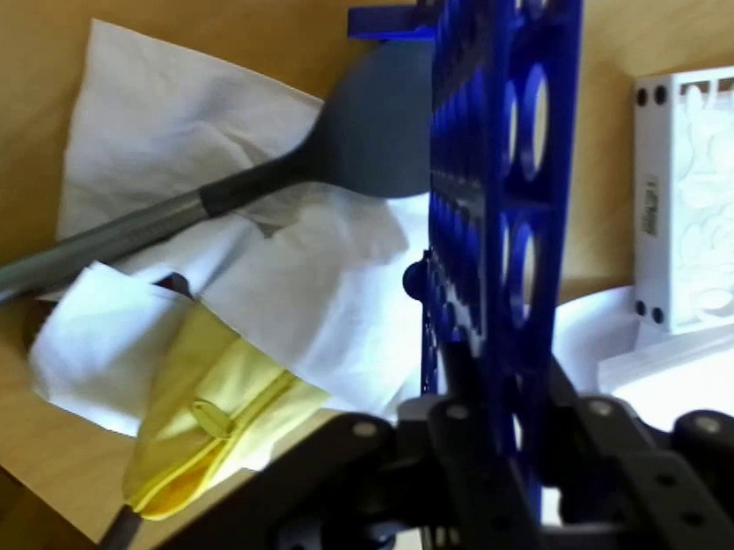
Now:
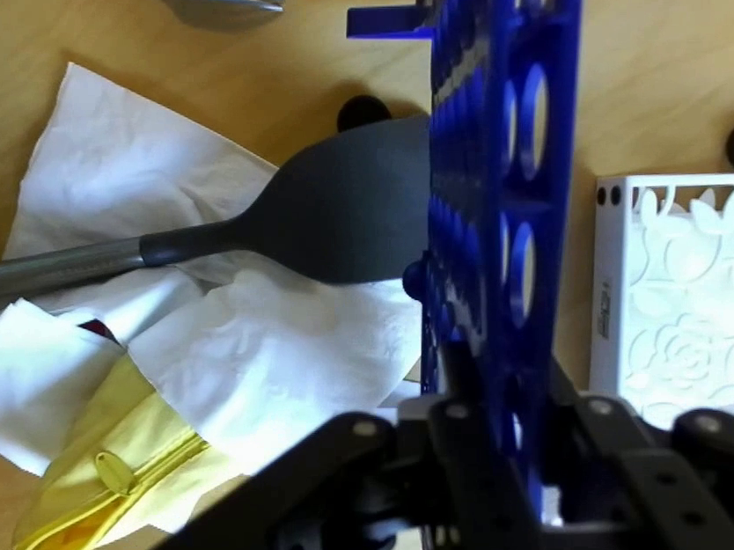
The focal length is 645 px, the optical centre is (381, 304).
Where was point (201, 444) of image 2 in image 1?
[290, 382]
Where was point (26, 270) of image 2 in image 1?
[91, 232]
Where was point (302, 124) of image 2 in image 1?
[341, 53]
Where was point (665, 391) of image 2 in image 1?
[712, 277]
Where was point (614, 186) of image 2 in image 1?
[658, 85]
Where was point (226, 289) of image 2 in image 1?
[292, 228]
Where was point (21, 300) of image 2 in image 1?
[95, 263]
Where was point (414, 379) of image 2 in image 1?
hidden
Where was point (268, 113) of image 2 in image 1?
[307, 45]
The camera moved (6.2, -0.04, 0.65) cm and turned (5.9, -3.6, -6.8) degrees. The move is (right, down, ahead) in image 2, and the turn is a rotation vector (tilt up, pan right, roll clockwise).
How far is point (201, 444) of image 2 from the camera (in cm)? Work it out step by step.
Match in image 1: (290, 382)
Lens distortion: small
With the camera's turn undone = (290, 382) rotated by (-5.9, 3.6, 6.8) degrees = (317, 440)
Shift in x = 317 - 201 = 116 px
Pixels from centre = 317 - 381 = -64 px
Depth = (focal length × move right - pixels from centre × move ahead) / shift = (645 × 6.2 - (-64) × 0.65) / 116 = (3999 - (-41.6)) / 116 = 4040.6 / 116 = 34.8 cm
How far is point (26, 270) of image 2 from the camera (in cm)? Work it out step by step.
Match in image 1: (91, 232)
Lens distortion: small
With the camera's turn undone = (91, 232) rotated by (-5.9, 3.6, 6.8) degrees = (147, 269)
Shift in x = 147 - 26 = 121 px
Pixels from centre = 147 - 381 = -234 px
Depth = (focal length × move right - pixels from centre × move ahead) / shift = (645 × 6.2 - (-234) × 0.65) / 121 = (3999 - (-152.1)) / 121 = 4151.1 / 121 = 34.3 cm
